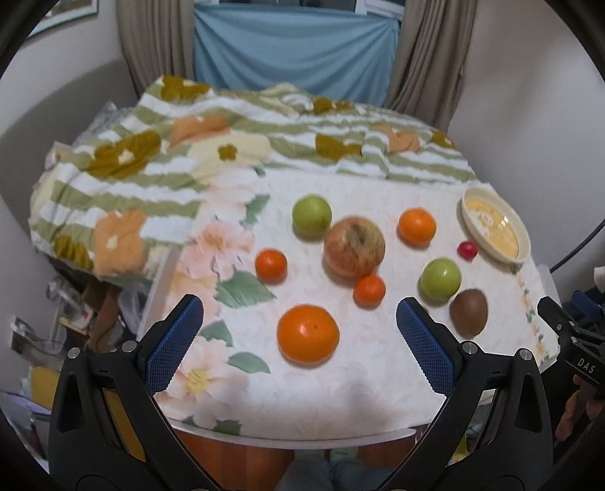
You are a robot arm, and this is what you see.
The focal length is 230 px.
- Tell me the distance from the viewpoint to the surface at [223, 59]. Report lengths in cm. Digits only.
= 115.1
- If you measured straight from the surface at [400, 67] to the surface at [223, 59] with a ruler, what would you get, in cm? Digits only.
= 112.7
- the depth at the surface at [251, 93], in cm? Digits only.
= 112.1
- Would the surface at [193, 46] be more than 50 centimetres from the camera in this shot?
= yes
